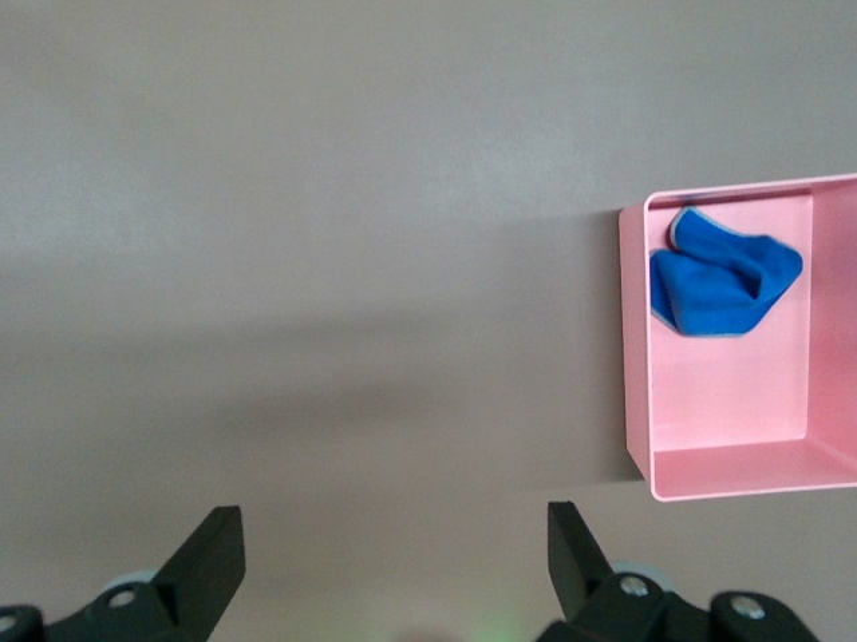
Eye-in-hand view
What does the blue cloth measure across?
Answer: 125 millimetres
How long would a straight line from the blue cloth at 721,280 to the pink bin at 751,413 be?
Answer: 197 millimetres
